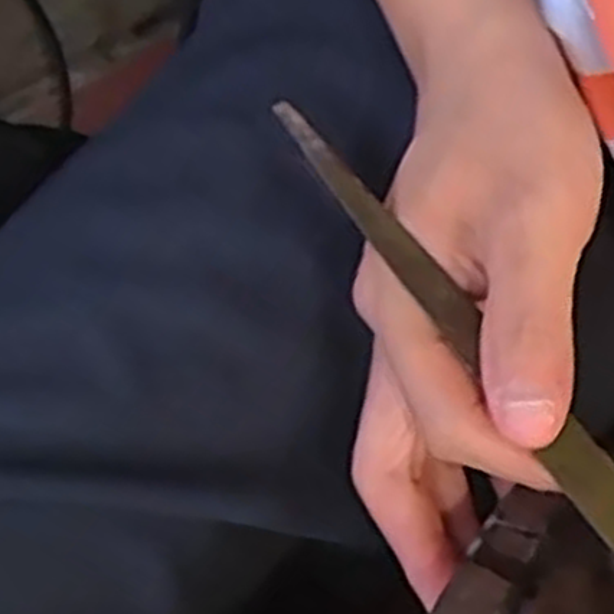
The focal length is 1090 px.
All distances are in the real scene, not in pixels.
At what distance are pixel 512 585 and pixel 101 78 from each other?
1.520 ft

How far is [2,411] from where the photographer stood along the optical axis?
0.295m

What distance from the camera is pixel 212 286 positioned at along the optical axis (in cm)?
31.9

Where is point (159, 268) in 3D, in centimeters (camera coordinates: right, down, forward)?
(-4.1, -1.0, 31.6)

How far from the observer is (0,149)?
0.546m

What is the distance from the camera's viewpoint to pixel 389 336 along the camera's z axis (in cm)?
27.2

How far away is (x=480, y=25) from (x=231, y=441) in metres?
0.132

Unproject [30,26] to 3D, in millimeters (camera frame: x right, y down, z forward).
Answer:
(-147, -148, 620)

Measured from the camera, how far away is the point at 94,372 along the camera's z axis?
0.304 metres

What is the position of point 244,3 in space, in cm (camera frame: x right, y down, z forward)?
(-2.0, -9.8, 37.2)

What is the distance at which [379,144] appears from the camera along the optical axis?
34.1 centimetres

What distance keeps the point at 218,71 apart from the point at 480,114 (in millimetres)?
105

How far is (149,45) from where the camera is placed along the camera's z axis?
2.173 feet

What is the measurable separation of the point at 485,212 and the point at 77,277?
0.118m

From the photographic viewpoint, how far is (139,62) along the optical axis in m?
0.664

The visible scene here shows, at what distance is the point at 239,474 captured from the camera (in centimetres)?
31.4

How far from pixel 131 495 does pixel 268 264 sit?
78 millimetres
